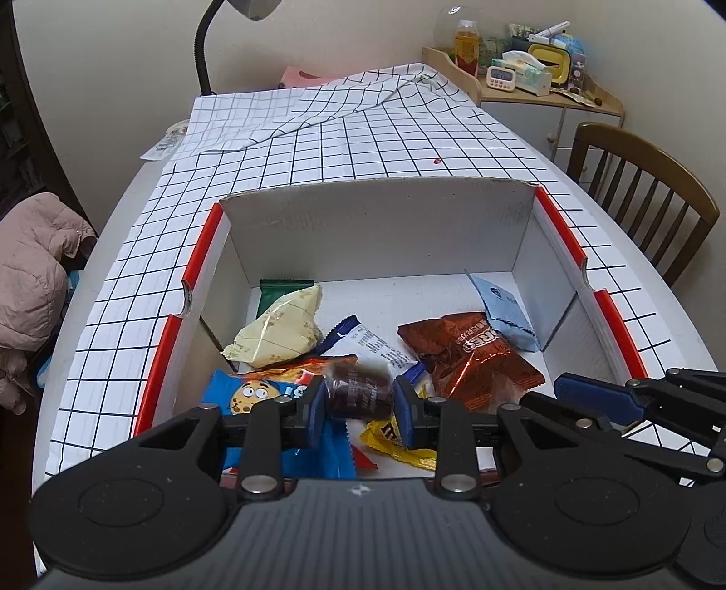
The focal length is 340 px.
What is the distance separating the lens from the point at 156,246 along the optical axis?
0.407 metres

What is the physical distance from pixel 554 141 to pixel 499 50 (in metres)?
0.342

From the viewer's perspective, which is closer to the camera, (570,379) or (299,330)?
(570,379)

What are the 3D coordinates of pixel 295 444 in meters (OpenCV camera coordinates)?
(-0.021, 0.045, 0.100)

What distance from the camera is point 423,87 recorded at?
0.697 m

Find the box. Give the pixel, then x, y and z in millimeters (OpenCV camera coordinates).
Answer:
[377, 218], at (15, -72, 287)

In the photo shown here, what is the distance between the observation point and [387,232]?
0.299 meters

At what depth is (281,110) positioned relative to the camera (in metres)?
0.690

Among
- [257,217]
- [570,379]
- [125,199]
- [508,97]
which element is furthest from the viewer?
[508,97]

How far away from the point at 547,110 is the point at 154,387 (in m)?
1.012

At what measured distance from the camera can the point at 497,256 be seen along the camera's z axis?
319 millimetres

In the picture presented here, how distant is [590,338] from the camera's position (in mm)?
196

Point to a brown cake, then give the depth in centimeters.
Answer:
(361, 393), 13.9 centimeters

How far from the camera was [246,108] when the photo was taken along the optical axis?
2.276 ft

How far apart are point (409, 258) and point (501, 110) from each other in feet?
2.153

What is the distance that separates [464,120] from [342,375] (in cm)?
66.7

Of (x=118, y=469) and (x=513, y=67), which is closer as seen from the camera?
(x=118, y=469)

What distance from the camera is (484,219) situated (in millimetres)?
287

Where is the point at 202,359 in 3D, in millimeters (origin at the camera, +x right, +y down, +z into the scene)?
(-110, 40, 217)
